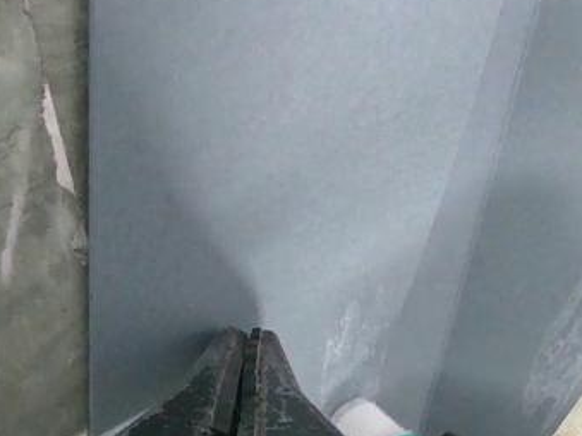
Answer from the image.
Quick one: pixel (x=402, y=91) or pixel (x=486, y=352), which is farther out from the camera? Tell me briefly.
=> Pixel (x=486, y=352) is the farther one.
How far from the camera would you say pixel (x=479, y=230) is (mm)? Tell me briefly.
=> Around 195 mm.
So which is further, pixel (x=560, y=4) or pixel (x=112, y=297)? Tell me briefly.
=> Looks like pixel (x=560, y=4).
Is pixel (x=394, y=323) more distant from the camera than 130 mm? Reply YES or NO.
=> YES
